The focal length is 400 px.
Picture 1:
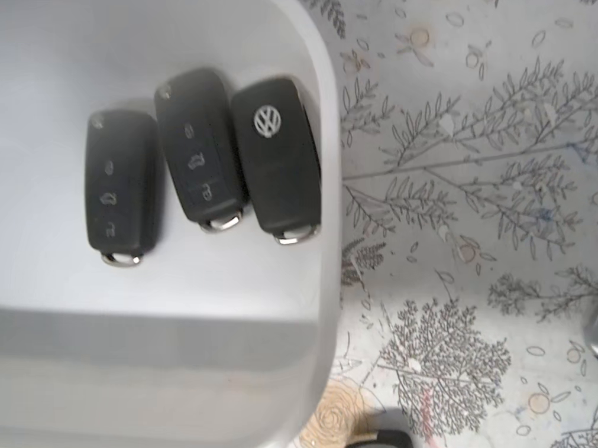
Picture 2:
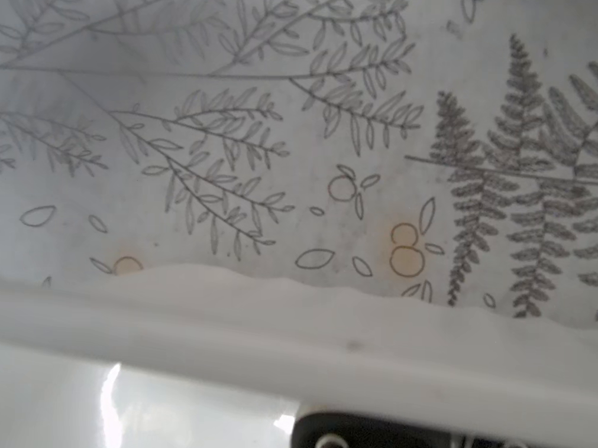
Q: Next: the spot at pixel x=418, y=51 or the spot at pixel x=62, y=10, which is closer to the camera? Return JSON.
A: {"value": "spot at pixel x=418, y=51"}
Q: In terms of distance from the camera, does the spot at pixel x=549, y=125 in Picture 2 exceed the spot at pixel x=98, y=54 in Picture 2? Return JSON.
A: {"value": false}
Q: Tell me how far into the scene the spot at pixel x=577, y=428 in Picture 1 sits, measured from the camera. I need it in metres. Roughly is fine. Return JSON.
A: {"value_m": 0.15}
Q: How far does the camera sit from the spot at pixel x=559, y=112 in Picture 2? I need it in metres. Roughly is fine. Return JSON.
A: {"value_m": 0.09}
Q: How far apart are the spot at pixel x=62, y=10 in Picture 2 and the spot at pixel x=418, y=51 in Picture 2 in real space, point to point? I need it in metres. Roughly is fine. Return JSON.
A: {"value_m": 0.09}
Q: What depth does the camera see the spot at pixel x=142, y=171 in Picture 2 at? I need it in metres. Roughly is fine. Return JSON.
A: {"value_m": 0.12}
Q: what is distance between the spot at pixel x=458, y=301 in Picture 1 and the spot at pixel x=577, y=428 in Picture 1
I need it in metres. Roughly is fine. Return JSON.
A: {"value_m": 0.08}
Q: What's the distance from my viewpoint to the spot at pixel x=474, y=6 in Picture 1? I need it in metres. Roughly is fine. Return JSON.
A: {"value_m": 0.18}
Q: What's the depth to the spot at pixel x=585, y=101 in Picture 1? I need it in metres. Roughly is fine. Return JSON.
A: {"value_m": 0.16}
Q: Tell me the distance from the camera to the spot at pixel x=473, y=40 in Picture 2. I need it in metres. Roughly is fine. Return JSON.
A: {"value_m": 0.09}
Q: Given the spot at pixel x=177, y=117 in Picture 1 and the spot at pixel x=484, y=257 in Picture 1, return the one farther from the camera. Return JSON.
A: {"value": "spot at pixel x=177, y=117 in Picture 1"}
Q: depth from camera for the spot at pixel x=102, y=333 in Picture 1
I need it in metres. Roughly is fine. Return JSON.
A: {"value_m": 0.23}
